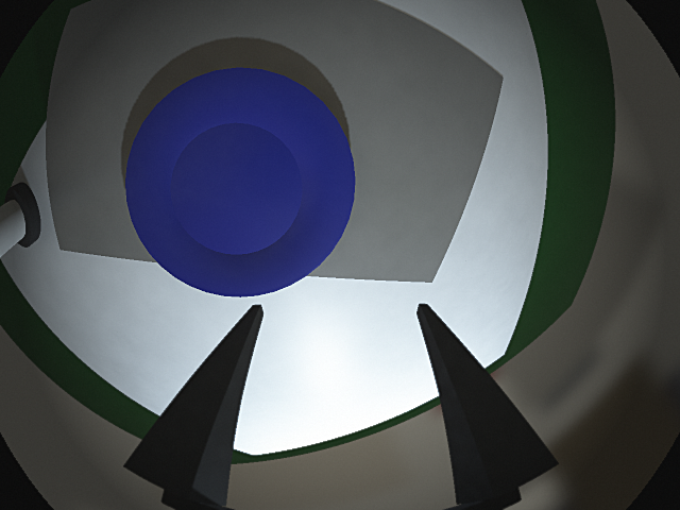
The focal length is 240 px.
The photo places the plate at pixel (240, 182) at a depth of 19.7 cm.
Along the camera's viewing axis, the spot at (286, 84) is 15.5 cm out.
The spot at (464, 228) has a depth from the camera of 29.8 cm.
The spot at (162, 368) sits 29.8 cm from the camera.
